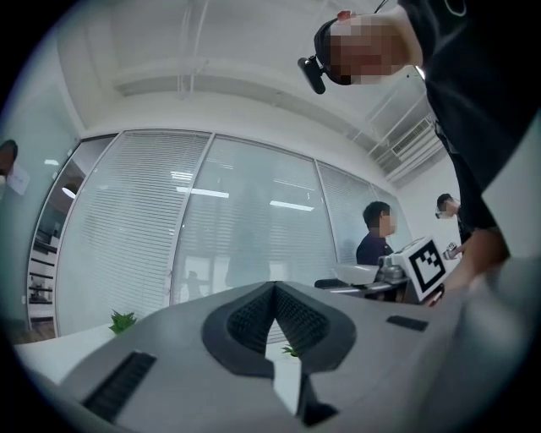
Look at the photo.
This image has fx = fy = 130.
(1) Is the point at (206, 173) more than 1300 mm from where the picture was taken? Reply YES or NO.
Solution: NO
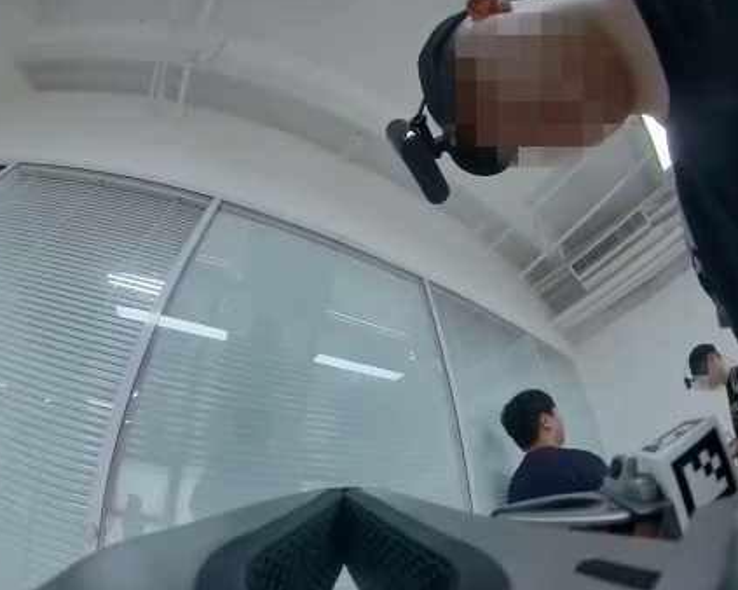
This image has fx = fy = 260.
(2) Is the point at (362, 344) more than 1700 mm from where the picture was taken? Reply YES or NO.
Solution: NO
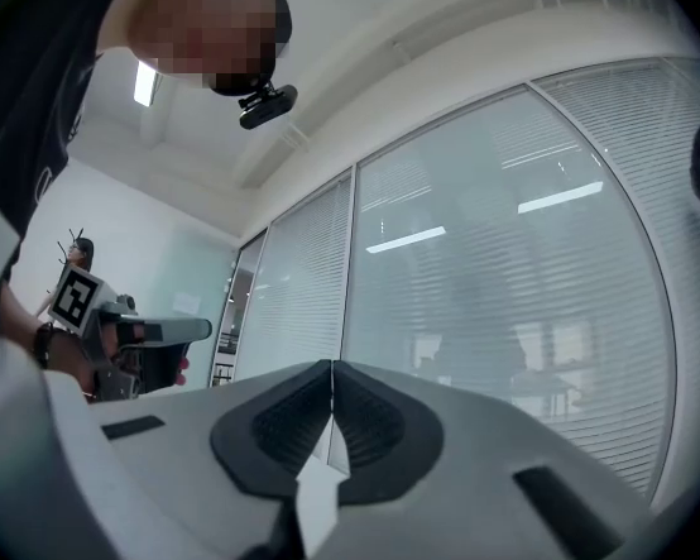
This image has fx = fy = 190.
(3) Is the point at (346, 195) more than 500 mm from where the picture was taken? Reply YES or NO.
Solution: YES
